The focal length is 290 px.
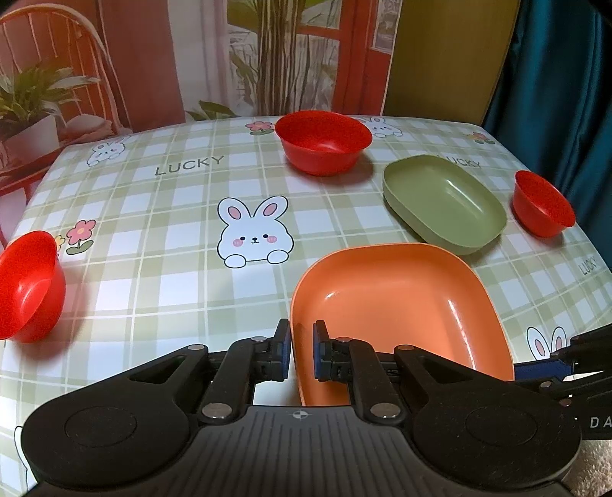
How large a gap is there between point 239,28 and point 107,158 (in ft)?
0.92

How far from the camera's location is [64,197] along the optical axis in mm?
289

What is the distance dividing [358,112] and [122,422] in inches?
22.21

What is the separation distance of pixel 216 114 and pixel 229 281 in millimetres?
361

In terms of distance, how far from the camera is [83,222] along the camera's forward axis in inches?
10.44

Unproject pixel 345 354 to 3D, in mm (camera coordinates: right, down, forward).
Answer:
(17, 37, 104)

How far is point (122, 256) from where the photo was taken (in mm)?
242

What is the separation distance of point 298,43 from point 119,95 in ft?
1.02

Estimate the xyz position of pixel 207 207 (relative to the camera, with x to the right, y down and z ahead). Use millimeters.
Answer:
(-98, -51, 289)

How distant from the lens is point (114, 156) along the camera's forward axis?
13.87 inches

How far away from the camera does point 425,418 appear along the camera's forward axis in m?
0.05

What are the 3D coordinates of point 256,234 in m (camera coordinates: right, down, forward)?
(-0.042, -0.021, 0.270)

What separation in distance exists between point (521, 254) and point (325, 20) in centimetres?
43.8

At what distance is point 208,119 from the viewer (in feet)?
1.50

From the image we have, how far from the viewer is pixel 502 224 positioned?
10.74 inches

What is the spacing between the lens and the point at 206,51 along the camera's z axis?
346 mm

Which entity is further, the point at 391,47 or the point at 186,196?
the point at 391,47

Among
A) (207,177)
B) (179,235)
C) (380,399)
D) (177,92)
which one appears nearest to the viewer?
(380,399)

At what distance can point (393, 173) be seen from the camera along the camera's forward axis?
0.31 m

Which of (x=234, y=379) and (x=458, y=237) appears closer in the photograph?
(x=234, y=379)

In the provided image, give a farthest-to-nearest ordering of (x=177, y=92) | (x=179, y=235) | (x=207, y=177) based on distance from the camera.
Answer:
(x=177, y=92) > (x=207, y=177) > (x=179, y=235)

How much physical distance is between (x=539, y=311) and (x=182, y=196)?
41.9 centimetres

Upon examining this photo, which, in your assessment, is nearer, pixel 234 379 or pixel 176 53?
pixel 234 379
